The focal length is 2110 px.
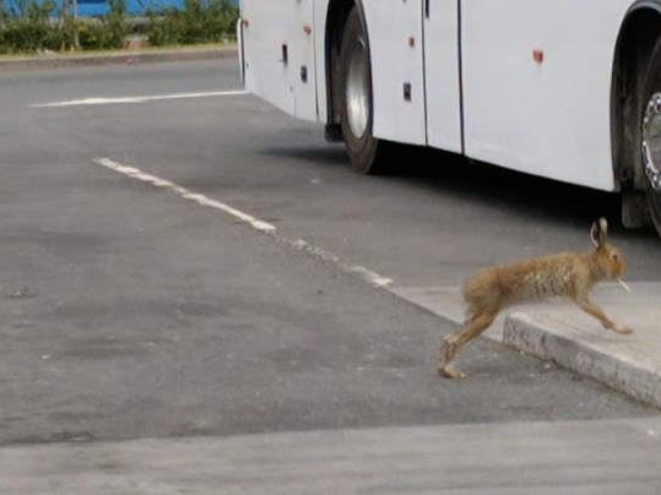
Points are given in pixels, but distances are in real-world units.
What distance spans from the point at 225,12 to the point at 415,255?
22448 mm

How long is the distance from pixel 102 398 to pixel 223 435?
87 cm

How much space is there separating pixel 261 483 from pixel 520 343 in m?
2.59

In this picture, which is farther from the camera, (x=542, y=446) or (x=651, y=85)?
(x=651, y=85)

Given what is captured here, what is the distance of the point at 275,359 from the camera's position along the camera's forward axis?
9069mm

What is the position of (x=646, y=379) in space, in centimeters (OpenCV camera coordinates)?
(119, 49, 791)

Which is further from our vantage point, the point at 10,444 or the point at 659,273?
the point at 659,273

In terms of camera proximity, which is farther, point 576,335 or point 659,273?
point 659,273

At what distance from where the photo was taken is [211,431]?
762 centimetres

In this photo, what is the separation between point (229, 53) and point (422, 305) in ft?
71.6

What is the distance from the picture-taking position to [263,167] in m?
17.5

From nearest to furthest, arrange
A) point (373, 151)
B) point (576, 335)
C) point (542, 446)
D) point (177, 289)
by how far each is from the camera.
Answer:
point (542, 446) → point (576, 335) → point (177, 289) → point (373, 151)

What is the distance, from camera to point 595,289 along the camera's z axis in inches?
425

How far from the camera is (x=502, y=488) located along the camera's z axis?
6674mm

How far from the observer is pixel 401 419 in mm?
7785

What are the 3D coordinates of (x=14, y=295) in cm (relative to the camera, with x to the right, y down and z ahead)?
(-163, 25, 1094)

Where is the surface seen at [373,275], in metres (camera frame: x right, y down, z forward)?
(0.23, 0.15, 11.46)

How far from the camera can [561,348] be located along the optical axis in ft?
28.5

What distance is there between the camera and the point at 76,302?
422 inches

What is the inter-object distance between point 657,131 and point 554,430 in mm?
4587

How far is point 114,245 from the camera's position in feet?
41.8

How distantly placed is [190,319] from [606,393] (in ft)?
8.72

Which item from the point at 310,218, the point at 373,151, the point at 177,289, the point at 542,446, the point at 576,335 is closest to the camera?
the point at 542,446
